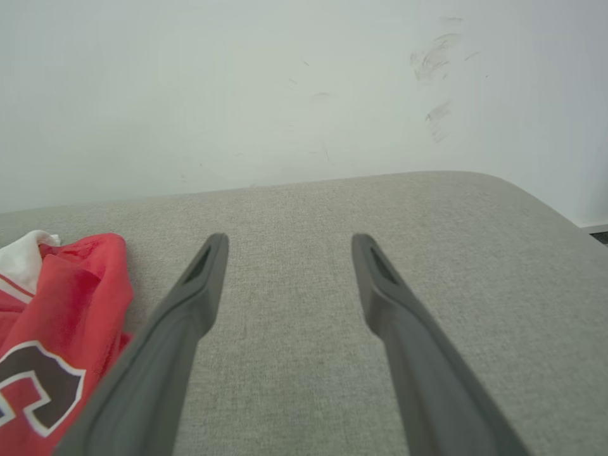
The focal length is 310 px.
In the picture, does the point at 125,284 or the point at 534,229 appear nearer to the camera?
the point at 125,284

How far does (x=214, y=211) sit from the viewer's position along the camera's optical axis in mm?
336

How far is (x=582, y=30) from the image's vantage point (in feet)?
1.66

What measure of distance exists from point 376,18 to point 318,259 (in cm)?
41.9

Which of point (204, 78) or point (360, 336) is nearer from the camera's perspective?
point (360, 336)

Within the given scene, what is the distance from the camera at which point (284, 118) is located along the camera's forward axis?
53.5cm

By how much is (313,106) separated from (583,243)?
1.336 feet

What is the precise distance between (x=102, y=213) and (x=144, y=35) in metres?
0.29

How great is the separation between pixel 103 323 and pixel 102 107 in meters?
0.47

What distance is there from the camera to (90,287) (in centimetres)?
18.6

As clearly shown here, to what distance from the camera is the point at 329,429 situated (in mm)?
154

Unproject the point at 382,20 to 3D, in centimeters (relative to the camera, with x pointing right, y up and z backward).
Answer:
(12.1, 31.9, -47.2)

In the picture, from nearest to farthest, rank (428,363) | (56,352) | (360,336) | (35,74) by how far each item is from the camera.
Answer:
1. (428,363)
2. (56,352)
3. (360,336)
4. (35,74)

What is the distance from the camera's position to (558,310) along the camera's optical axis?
21.2cm

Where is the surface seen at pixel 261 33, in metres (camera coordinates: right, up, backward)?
(-0.064, 0.298, -0.463)

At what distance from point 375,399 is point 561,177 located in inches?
28.71

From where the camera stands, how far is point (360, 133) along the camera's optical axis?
56.2cm

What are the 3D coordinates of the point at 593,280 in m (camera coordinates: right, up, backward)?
(0.218, -0.040, -0.235)

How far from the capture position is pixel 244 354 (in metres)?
0.19

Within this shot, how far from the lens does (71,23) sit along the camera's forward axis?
1.392ft

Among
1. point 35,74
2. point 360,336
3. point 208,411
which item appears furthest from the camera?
point 35,74

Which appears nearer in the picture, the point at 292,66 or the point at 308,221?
the point at 308,221

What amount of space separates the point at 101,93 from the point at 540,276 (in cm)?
62.1
